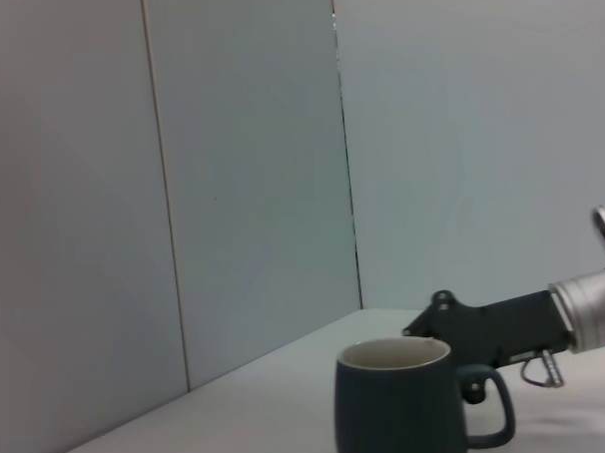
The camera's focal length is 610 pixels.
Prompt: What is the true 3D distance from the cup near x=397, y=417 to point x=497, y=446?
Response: 119mm

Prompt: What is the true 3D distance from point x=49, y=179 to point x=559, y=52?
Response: 631mm

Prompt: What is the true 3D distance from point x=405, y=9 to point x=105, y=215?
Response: 552mm

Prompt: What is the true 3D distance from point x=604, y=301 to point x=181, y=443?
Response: 365mm

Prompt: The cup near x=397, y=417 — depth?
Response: 385mm

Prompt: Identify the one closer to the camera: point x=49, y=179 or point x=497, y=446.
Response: point x=497, y=446

